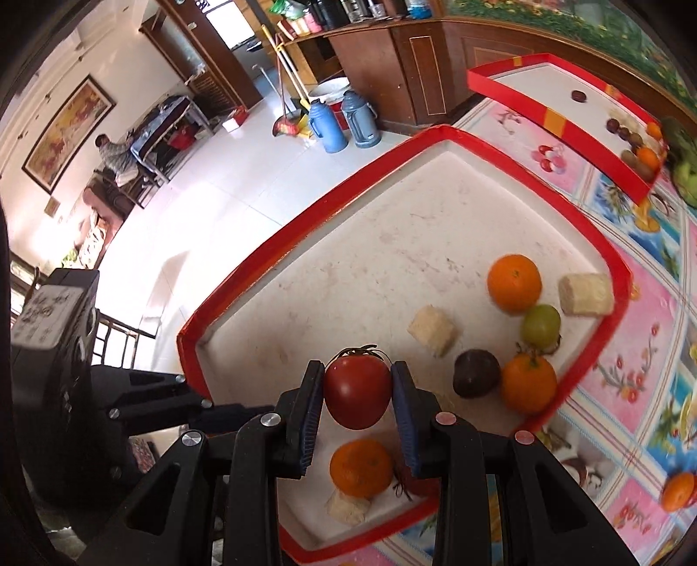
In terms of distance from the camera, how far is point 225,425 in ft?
0.449

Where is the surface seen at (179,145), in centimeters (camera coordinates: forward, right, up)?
(270.7, -249.1, 217.5)

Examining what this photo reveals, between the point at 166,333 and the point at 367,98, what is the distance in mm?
1903

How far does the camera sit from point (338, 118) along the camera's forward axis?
1.350 metres

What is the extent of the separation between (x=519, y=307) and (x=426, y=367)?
67mm

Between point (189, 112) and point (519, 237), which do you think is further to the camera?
point (189, 112)

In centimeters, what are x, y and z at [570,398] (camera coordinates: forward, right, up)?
(12.4, 14.0, -6.4)

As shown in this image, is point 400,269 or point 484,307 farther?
point 400,269

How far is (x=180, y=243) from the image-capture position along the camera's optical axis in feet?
5.657

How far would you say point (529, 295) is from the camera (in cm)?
13.0

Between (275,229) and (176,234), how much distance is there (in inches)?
44.97

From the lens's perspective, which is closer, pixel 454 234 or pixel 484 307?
pixel 484 307

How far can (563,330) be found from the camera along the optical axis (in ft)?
0.452

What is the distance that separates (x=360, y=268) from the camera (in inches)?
7.64

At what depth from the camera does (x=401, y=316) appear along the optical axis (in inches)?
6.82

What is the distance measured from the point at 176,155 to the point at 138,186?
739mm

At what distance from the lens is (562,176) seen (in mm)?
181

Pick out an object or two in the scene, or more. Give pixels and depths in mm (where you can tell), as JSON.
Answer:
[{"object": "red tomato", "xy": [357, 392], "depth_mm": 105}, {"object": "flowered tablecloth", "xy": [632, 392]}]
